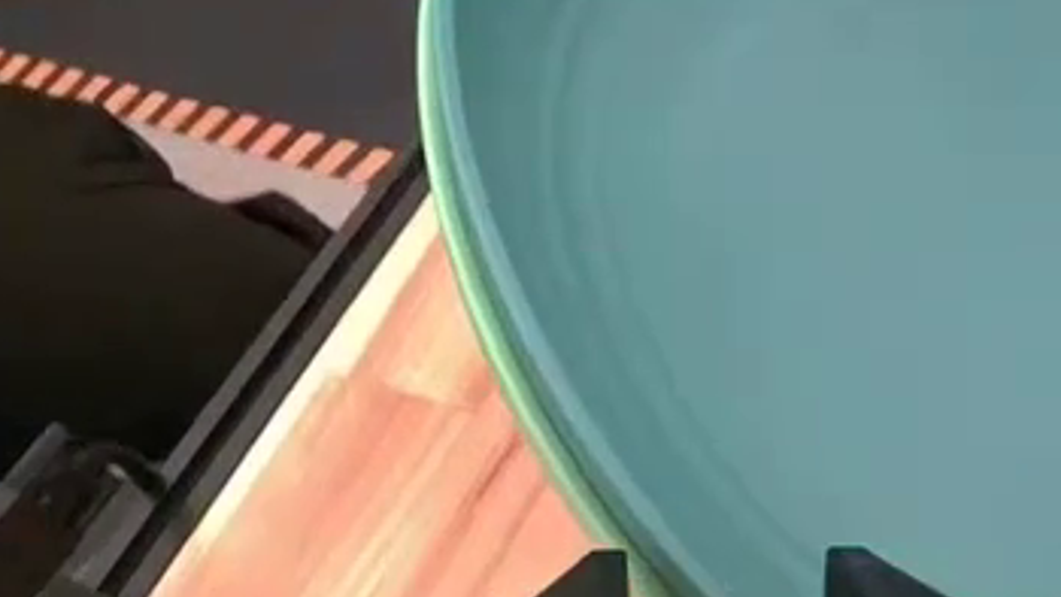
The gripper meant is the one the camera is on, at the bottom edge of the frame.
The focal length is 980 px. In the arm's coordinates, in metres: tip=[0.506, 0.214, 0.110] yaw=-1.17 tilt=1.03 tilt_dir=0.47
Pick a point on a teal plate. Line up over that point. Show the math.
Teal plate: pixel (1020, 259)
Where the gripper would land: (724, 577)
Error right in the image ≈ 0.057 m
Error up in the image ≈ 0.079 m
Image right, in the arm's axes = (cos(yaw), sin(yaw)) = (cos(-1.17), sin(-1.17)) = (0.390, -0.921)
Image up, in the arm's axes = (-sin(yaw), cos(yaw)) = (0.921, 0.390)
Move = error right × image right + error up × image up = 0.057 × (0.390, -0.921) + 0.079 × (0.921, 0.390) = (0.095, -0.022) m
New position = tip + move = (0.506, 0.214) + (0.095, -0.022) = (0.601, 0.192) m
Length of the move = √(0.095² + (-0.022)²) = 0.098 m
Lined up already (within 0.02 m)? 0.098 ≥ 0.02, so no
